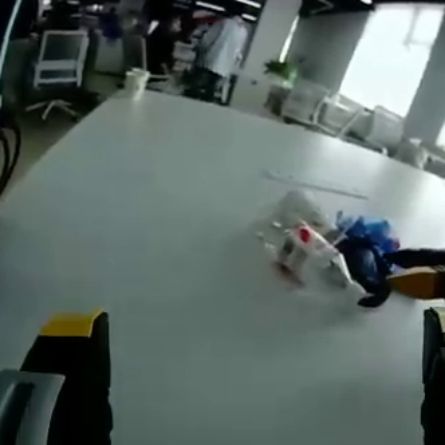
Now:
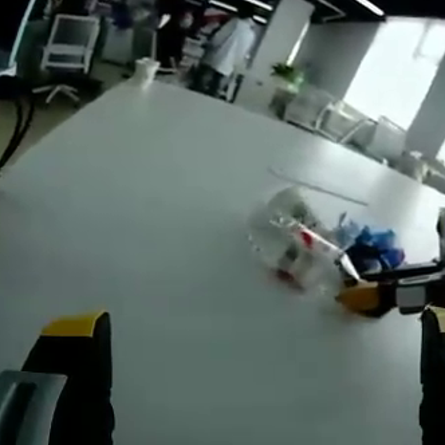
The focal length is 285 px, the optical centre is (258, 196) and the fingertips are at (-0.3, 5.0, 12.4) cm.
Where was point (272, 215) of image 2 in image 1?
[276, 218]
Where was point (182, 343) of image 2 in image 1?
[184, 348]
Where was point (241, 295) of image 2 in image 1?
[244, 300]
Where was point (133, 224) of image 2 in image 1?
[132, 238]
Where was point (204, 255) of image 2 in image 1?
[205, 263]
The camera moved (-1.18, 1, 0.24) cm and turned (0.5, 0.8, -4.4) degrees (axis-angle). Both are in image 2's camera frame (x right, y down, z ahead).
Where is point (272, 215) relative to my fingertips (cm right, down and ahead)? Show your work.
In image 1: (276, 218)
Lens distortion: small
Without the rotation = (276, 218) rotated by (-0.5, -0.8, 4.4) degrees = (270, 222)
Shift in y = 222 − 215 = 7 px, too small to triangulate
Estimated depth ≈ 37.3 cm
Right of the camera = (x − centre x) × depth / focal length = (272 − 258) × 37.3 / 285 = 1.8 cm
Down from the camera = (y − centre y) × depth / focal length = (215 − 196) × 37.3 / 285 = 2.5 cm
From the fingertips = (right, down, depth) − fingertips = (1.8, 2.5, 37.3) − (-0.3, 5.0, 12.4) = (2.1, -2.5, 24.9) cm
Is that point where the fingertips would close? no
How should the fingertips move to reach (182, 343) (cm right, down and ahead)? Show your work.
In image 1: (184, 348)
Lens distortion: too large to triangulate
Estimated depth ≈ 20.7 cm
Right of the camera ≈ -6.3 cm
Down from the camera ≈ 12.2 cm
From the fingertips = (right, down, depth) − fingertips = (-6.3, 12.2, 20.7) − (-0.3, 5.0, 12.4) = (-6.0, 7.2, 8.3) cm
Is that point where the fingertips would close? no
